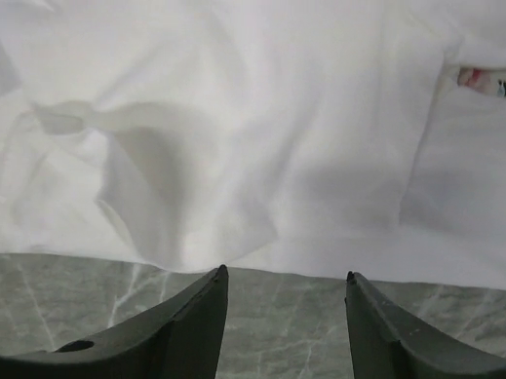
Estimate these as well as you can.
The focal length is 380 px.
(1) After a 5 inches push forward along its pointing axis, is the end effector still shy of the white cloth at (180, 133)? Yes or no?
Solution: No.
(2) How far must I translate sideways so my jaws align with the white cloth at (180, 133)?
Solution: 60 millimeters left.
